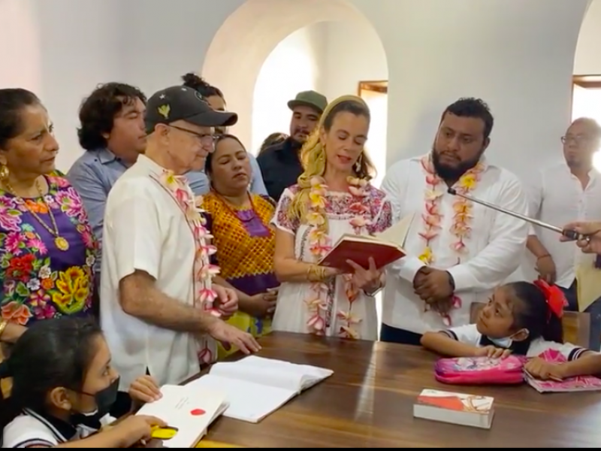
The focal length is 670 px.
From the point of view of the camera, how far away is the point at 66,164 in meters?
3.33

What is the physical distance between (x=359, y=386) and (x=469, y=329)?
539 mm

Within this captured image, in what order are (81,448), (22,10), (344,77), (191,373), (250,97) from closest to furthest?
(81,448), (191,373), (22,10), (250,97), (344,77)

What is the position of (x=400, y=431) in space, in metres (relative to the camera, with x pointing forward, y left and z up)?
(1.36, -0.20, -0.42)

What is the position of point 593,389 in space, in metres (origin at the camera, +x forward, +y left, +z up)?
(1.66, -0.72, -0.40)

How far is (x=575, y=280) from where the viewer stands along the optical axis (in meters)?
3.21

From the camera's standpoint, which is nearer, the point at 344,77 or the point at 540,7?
the point at 540,7

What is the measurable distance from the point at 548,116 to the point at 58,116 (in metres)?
2.39

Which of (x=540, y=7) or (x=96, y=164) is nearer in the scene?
(x=96, y=164)

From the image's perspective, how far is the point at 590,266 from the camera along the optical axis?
6.70 feet

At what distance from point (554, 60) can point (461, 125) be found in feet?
3.43

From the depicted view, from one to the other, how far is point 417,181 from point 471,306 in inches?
23.5

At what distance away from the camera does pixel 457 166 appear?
2.57 m

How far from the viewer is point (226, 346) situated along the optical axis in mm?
2127

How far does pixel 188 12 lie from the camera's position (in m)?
3.90

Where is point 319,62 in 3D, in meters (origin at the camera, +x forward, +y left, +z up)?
(6.18, -0.18, 1.49)

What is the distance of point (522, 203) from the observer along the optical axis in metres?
2.57

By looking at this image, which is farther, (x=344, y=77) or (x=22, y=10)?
(x=344, y=77)

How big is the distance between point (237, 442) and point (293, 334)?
85 centimetres

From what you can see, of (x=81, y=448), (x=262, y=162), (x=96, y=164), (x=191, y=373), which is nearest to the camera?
(x=81, y=448)

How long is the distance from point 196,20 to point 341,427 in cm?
305

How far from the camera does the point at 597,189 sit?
3.25 m

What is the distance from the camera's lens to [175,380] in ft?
6.07
